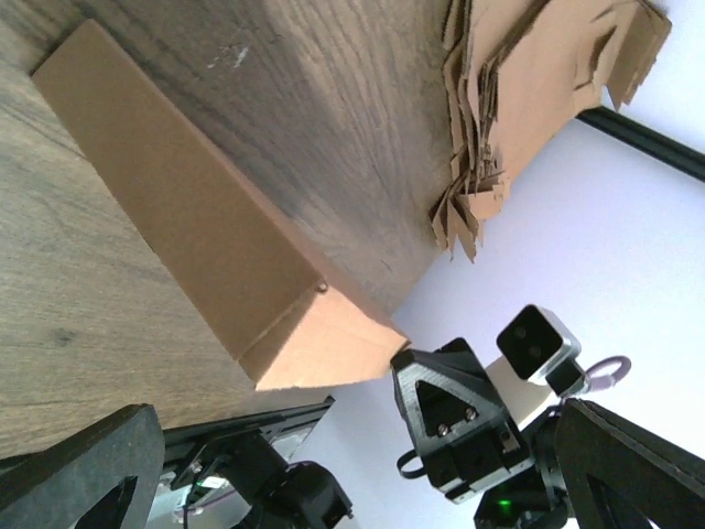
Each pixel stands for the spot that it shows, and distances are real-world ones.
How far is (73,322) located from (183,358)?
0.114m

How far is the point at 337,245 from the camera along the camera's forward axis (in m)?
0.431

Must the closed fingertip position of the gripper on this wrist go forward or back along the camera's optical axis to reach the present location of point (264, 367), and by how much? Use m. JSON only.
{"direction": "forward", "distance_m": 0.022}

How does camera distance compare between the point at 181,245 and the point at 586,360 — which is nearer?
the point at 181,245

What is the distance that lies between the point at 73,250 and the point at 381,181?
0.279 metres

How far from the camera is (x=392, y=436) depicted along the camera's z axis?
0.790m

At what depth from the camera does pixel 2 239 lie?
175 mm

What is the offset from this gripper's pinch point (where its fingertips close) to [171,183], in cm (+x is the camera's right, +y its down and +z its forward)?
(-5.6, -6.0, 3.3)

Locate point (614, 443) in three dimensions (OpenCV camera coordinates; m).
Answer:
(0.045, 0.030, 0.074)

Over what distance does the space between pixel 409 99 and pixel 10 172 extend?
289mm

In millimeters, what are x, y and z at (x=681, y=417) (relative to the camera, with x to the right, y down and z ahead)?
(519, 238, 683)

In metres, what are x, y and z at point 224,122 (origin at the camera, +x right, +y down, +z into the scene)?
(-0.070, -0.077, 0.228)

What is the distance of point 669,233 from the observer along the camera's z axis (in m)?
0.745

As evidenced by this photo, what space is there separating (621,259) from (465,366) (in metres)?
0.614

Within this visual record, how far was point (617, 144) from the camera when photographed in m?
0.799

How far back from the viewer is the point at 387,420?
0.798m

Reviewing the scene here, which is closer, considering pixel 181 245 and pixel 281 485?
pixel 181 245

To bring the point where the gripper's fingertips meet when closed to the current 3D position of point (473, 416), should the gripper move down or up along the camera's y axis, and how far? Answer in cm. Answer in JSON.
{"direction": "down", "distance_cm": 6.1}

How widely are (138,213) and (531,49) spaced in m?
0.452

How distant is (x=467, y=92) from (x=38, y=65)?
313mm

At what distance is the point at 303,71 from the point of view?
251mm

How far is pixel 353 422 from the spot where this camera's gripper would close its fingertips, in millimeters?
763

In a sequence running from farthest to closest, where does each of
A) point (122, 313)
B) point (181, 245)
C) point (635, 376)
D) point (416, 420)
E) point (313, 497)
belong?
point (635, 376) → point (313, 497) → point (416, 420) → point (122, 313) → point (181, 245)

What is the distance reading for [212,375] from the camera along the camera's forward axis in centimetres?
38.8

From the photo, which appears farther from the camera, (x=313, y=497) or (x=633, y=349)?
(x=633, y=349)

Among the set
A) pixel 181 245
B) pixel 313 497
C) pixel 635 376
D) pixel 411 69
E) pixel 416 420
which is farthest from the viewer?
pixel 635 376

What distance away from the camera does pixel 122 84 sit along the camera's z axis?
0.140 m
